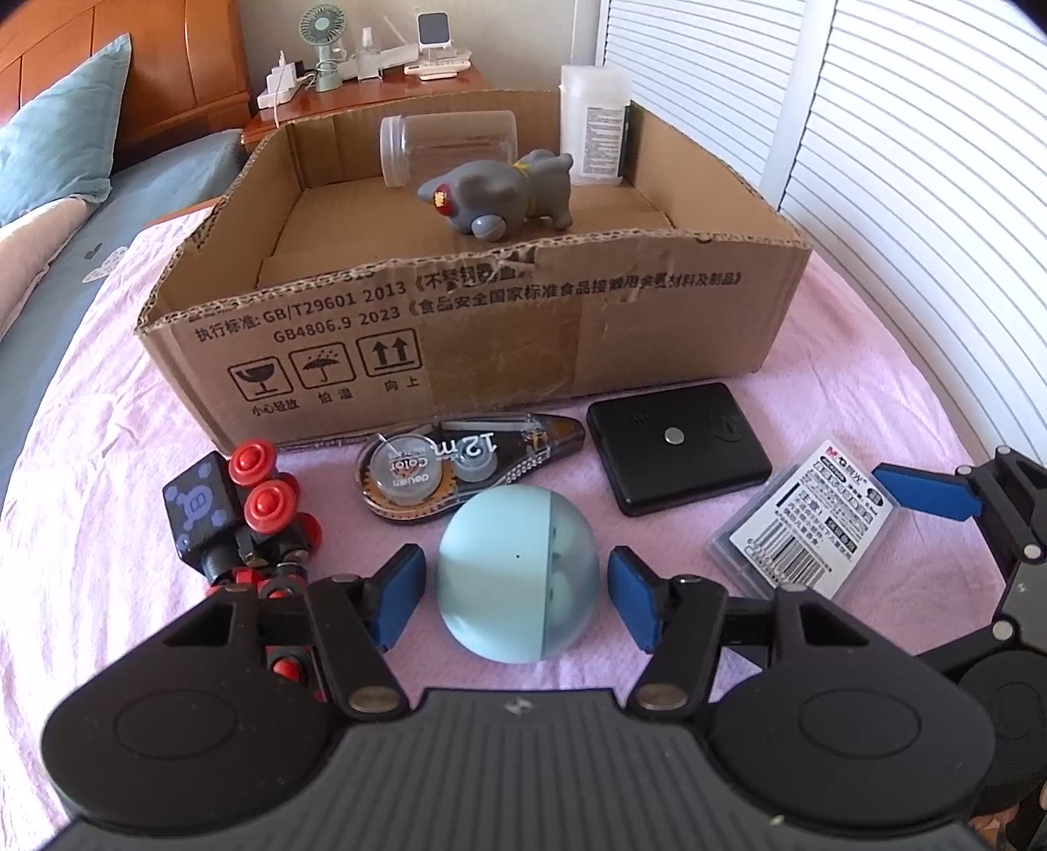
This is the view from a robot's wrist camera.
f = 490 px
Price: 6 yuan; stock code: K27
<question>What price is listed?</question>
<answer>6 yuan</answer>
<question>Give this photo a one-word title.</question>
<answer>Gripper</answer>
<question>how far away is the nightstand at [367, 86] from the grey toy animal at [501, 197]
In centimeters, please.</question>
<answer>~87.4 cm</answer>
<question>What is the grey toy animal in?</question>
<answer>The grey toy animal is in the open cardboard box.</answer>
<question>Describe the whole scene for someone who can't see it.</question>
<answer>A black gripper with blue tips reaches over a pink cloth where several small objects are laid out. Behind them is an open cardboard box with a grey toy animal and plastic containers in it. A bed, a wooden table with a small fan, and white slatted panels are in the background.</answer>
